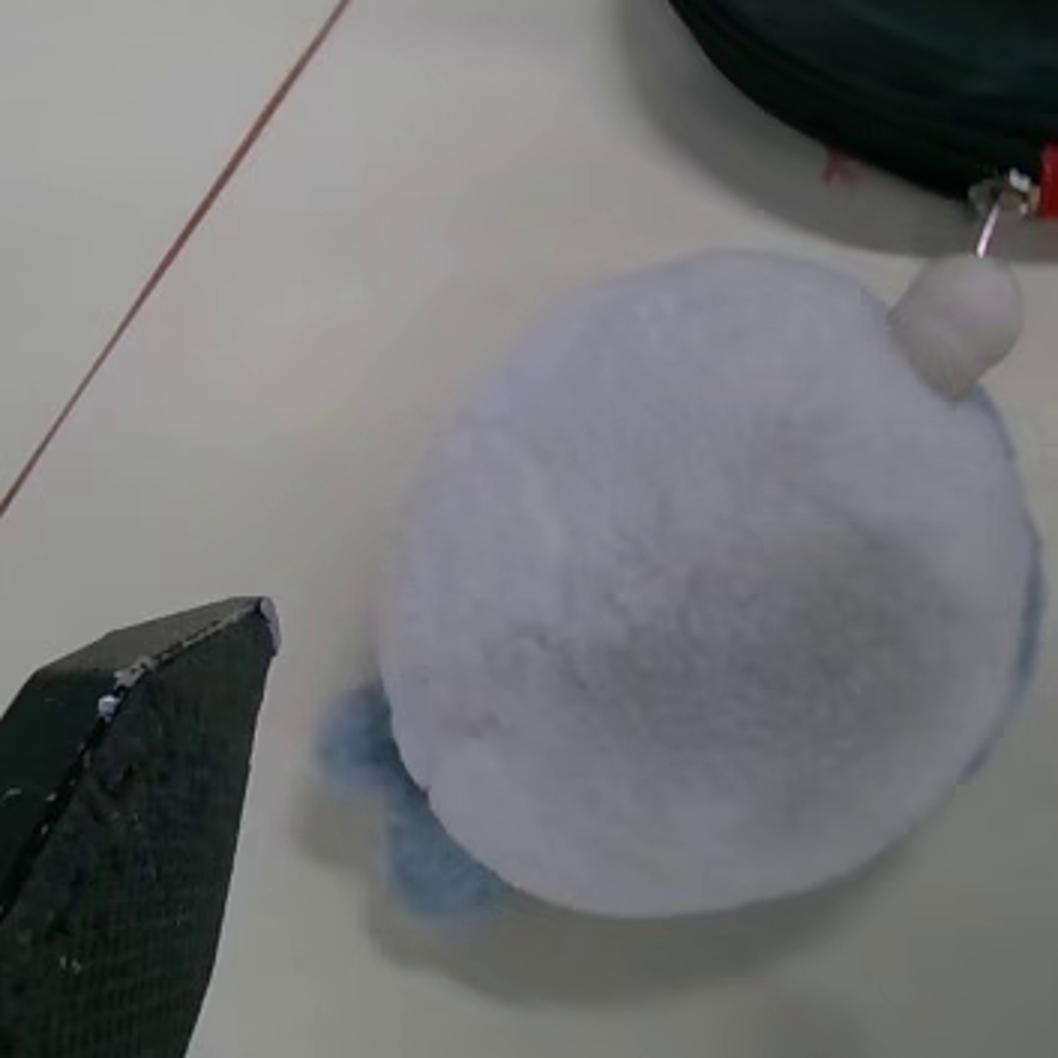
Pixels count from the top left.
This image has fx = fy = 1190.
Q: For a two-finger grasp, how wide is the grey round pouch? (Unit: cm)
A: 7.6
